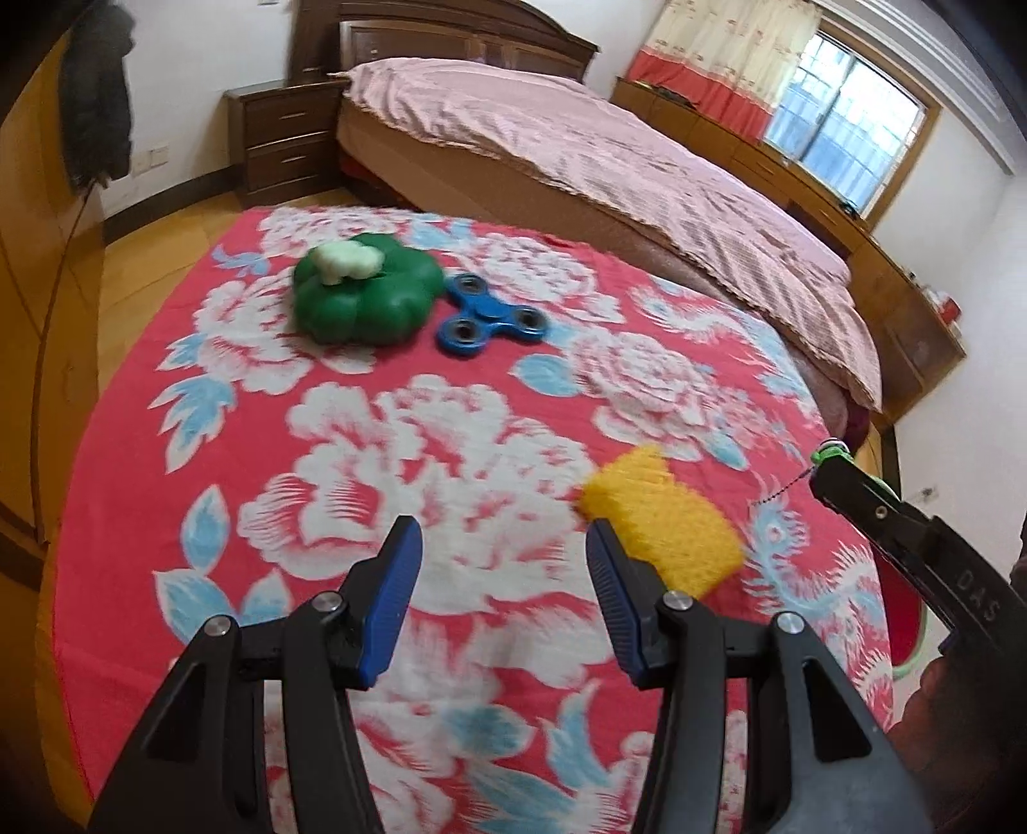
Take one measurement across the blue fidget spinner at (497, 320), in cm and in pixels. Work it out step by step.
Actual size ≈ 5.6 cm
Opposite edges: (457, 313), (547, 329)
Size in pixels = √((547 − 457)² + (329 − 313)²) = 91 px
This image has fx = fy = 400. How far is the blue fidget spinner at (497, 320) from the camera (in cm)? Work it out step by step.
Distance from the camera = focal length × actual size / size in pixels = 400 × 5.6 / 91 = 24.6 cm
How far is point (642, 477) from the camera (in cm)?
17.8
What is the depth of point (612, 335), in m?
0.268
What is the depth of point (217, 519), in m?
0.130
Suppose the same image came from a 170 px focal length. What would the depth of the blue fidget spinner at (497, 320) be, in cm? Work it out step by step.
Distance from the camera = focal length × actual size / size in pixels = 170 × 5.6 / 91 = 10.5 cm
